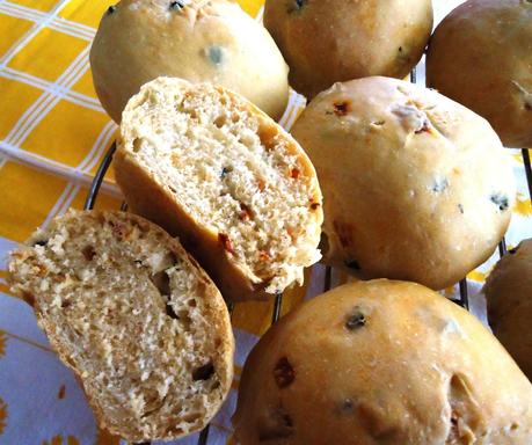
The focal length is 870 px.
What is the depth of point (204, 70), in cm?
31.8
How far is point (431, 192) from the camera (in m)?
0.293
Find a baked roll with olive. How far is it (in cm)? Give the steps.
Position in the image: (406, 180)
Opposite edges: (320, 94), (485, 259)
Span in the image = sqrt((485 - 320)^2 + (259 - 94)^2) = 233 px
Actual span: about 8.0 cm
Distance = focal length * actual span / span in the image = 870 * 8.0 / 233 = 29.9 cm
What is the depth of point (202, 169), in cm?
27.9
